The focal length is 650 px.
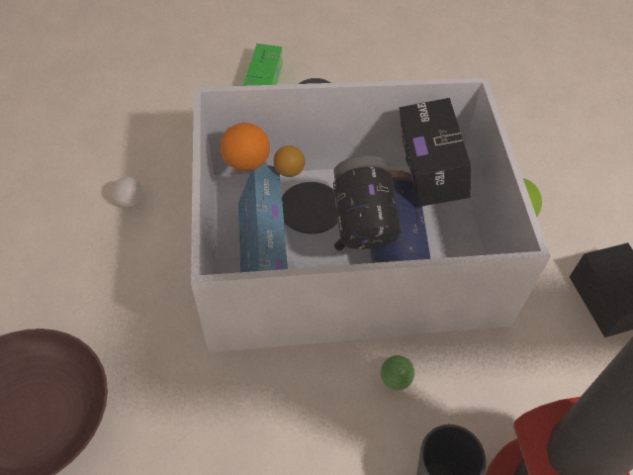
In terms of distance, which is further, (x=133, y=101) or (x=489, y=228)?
(x=133, y=101)

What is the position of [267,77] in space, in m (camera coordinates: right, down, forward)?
(-0.080, -0.262, 1.079)

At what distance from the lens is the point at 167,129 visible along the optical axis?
1060 mm

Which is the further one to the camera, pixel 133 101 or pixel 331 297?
pixel 133 101

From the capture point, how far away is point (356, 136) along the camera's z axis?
3.149 feet

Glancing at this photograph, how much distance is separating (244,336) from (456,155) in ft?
1.14

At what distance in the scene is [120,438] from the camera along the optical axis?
77.5 cm

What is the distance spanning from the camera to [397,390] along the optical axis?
79.7 cm

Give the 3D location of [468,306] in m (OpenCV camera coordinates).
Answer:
(0.189, 0.086, 0.807)

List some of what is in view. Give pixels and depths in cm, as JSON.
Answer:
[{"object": "bowl", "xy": [20, 405], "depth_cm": 79.2}, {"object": "box", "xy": [616, 289], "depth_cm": 83.3}, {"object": "coaster", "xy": [310, 208], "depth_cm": 96.6}]

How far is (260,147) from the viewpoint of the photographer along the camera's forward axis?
0.84 meters

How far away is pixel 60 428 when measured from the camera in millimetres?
777

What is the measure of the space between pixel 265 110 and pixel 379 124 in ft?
0.54

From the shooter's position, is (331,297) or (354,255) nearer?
(331,297)

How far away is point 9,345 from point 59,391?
0.08m

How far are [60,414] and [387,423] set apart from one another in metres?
0.39

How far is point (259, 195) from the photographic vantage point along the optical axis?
862 millimetres

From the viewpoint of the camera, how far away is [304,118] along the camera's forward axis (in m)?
0.92
